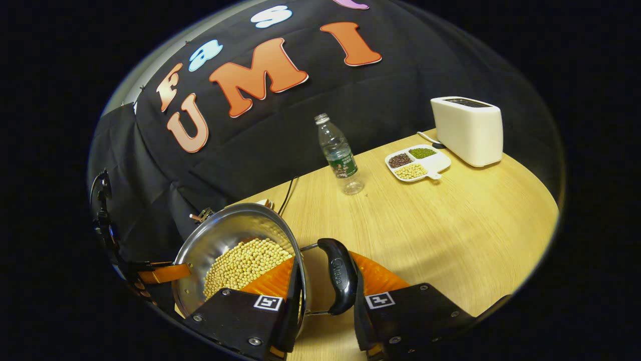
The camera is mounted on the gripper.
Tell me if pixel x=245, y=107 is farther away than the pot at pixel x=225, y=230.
Yes.
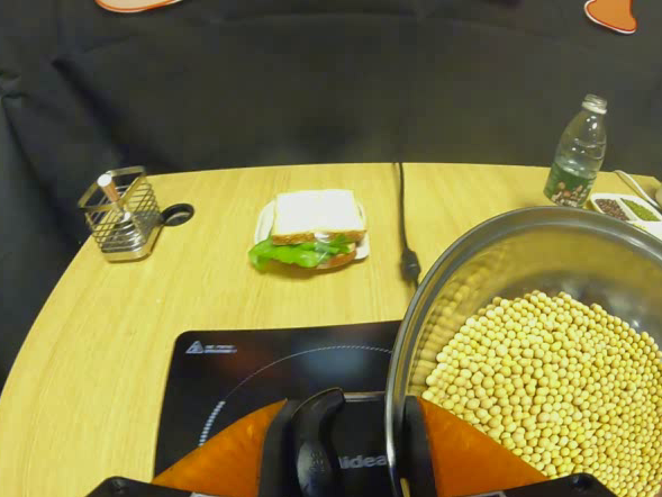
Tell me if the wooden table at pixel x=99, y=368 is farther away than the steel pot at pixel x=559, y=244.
Yes.
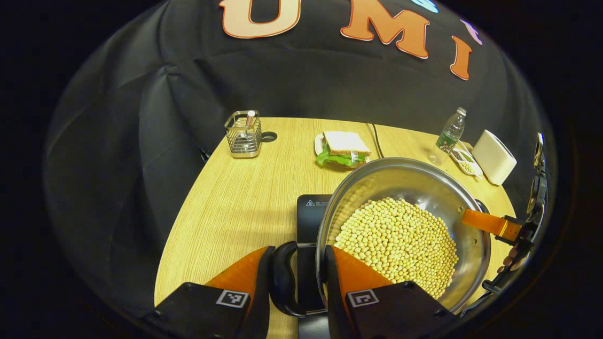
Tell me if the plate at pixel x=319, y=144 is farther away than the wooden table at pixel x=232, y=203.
Yes.
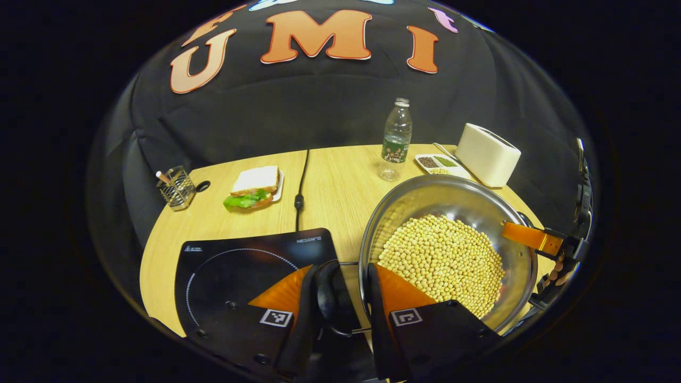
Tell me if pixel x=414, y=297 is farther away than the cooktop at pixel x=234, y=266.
No.
